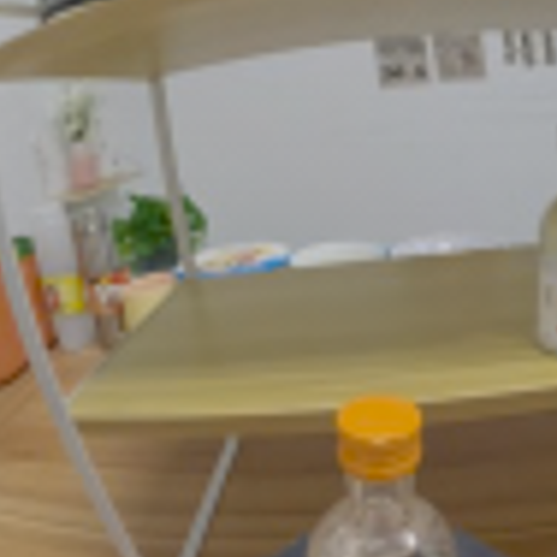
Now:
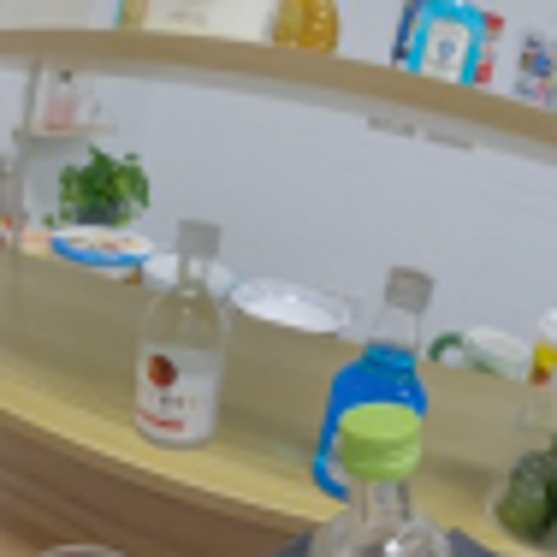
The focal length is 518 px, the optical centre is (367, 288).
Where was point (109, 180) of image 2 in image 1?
[163, 219]
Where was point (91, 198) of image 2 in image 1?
[151, 242]
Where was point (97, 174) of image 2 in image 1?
[148, 218]
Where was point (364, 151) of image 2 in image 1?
[385, 111]
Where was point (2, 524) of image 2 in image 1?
out of view
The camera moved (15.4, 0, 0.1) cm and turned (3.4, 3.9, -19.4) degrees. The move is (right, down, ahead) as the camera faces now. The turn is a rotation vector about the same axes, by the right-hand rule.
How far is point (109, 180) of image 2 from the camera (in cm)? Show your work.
Match in image 1: (163, 219)
Lens distortion: too large to triangulate
Estimated depth ≈ 132.6 cm
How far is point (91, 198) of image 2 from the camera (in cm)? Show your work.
Match in image 1: (151, 242)
Lens distortion: too large to triangulate
Estimated depth ≈ 130.8 cm
